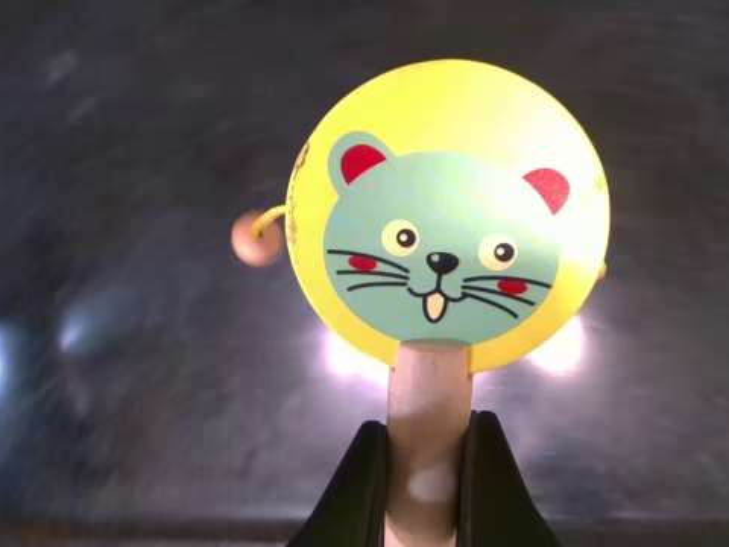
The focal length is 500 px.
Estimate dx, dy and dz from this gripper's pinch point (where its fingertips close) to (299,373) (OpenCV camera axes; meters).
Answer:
(-0.040, 0.025, 0.184)

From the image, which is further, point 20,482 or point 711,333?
point 20,482

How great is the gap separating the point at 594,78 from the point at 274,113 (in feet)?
0.535

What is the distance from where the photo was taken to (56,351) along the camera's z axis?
29.5cm

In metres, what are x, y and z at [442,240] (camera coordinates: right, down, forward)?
(0.013, -0.005, 0.083)

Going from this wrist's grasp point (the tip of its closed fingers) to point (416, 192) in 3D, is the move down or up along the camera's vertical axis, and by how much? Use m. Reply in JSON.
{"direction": "up", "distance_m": 0.045}

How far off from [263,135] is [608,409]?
0.782 feet

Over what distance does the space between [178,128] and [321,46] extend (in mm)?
87

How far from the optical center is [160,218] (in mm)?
275

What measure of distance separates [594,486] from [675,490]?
0.045 metres

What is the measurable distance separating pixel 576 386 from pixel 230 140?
229mm

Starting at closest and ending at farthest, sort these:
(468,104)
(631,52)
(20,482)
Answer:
1. (468,104)
2. (631,52)
3. (20,482)

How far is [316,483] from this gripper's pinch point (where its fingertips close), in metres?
0.217

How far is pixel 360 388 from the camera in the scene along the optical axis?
0.281m

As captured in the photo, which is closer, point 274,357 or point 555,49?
point 555,49

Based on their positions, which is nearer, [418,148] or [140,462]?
[418,148]

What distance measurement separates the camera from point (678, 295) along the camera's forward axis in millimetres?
255

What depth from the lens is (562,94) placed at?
9.69 inches

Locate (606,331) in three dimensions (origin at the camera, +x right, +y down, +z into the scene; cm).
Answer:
(13.0, 3.1, 26.2)

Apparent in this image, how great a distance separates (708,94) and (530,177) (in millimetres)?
226

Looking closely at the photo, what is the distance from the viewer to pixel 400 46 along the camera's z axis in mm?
250

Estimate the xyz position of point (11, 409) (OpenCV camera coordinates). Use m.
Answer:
(-0.212, 0.082, 0.304)

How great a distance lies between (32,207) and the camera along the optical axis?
28.2cm

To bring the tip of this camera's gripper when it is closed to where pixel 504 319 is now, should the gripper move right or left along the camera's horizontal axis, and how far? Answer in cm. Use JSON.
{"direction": "right", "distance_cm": 2.0}

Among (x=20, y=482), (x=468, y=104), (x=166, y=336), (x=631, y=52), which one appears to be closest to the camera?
(x=468, y=104)

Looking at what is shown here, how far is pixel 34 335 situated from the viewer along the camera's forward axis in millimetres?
295

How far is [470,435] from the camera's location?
8.5 centimetres
